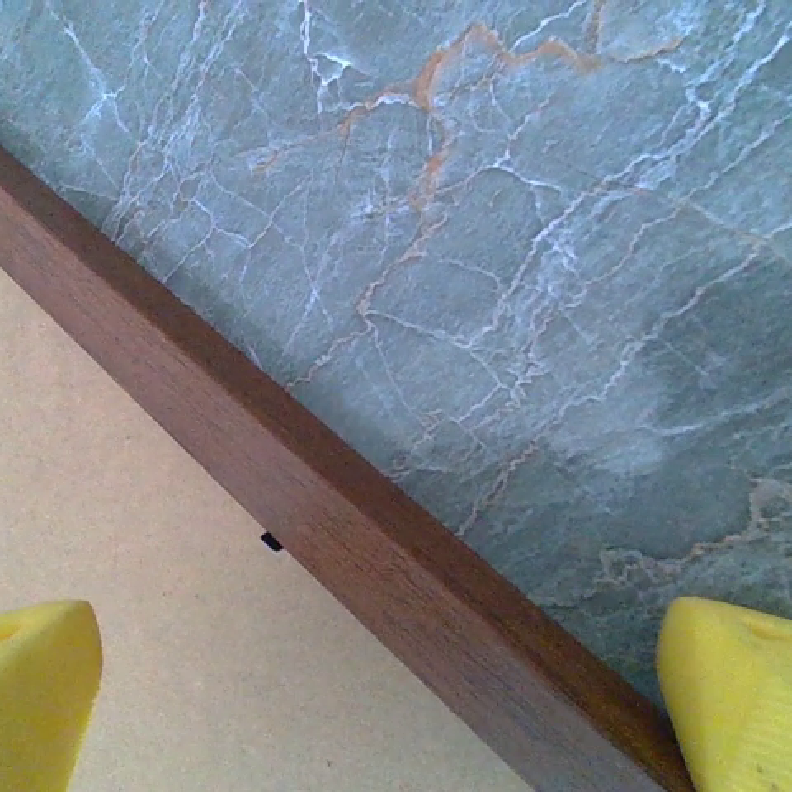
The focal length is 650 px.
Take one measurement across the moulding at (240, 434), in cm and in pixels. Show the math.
Actual size ≈ 2.0 cm
Endpoints: (208, 473), (281, 387)
Apparent size = sqrt((281 - 208)^2 + (473 - 387)^2) = 113 px
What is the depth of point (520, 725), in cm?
9.2
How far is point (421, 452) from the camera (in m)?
0.112
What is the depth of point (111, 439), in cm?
14.8
